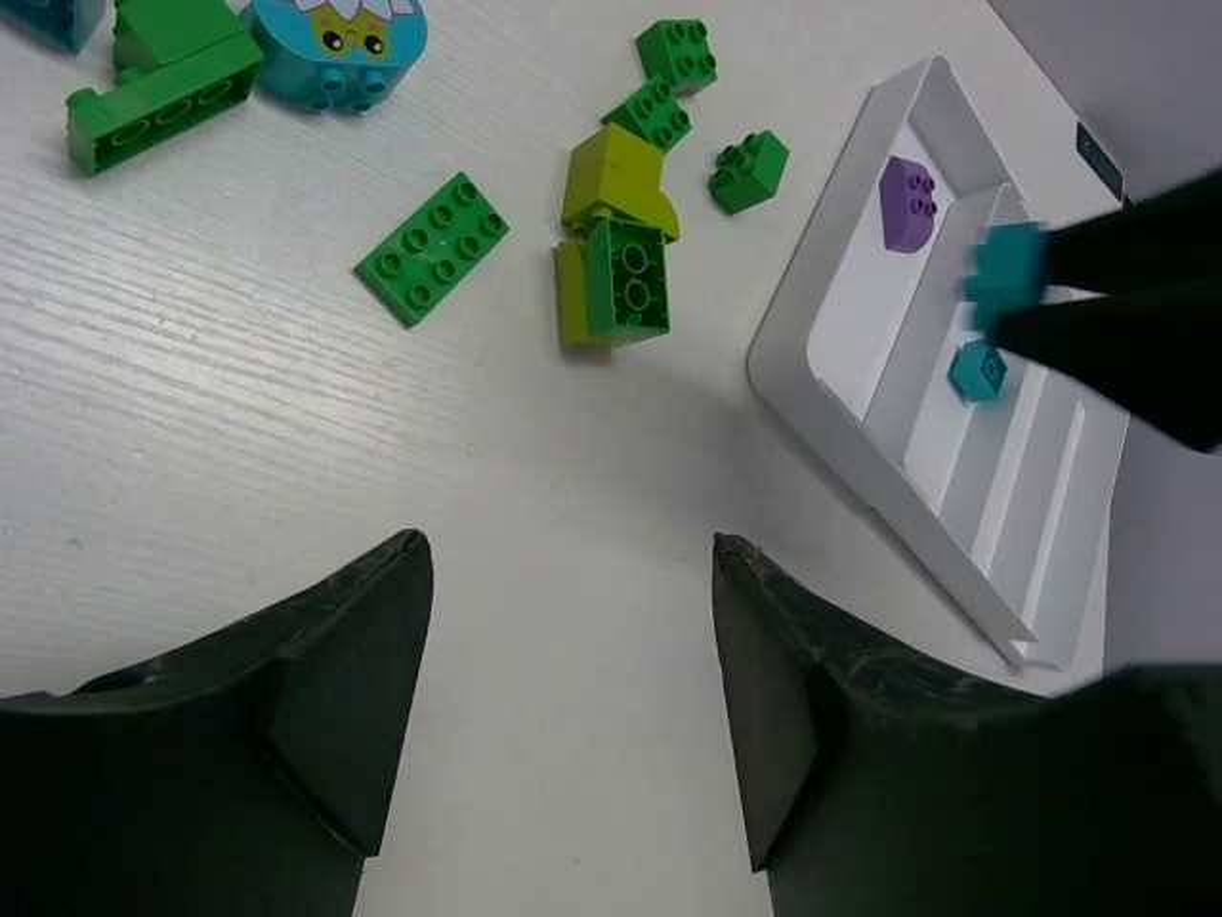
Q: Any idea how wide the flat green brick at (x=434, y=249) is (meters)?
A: about 0.030 m
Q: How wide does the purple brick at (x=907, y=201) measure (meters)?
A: about 0.036 m
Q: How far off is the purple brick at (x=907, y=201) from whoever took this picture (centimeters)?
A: about 48.7 cm
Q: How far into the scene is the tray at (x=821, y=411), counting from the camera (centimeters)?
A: about 40.6 cm
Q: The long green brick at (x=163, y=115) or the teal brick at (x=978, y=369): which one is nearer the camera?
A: the long green brick
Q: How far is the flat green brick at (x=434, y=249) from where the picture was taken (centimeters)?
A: about 30.3 cm
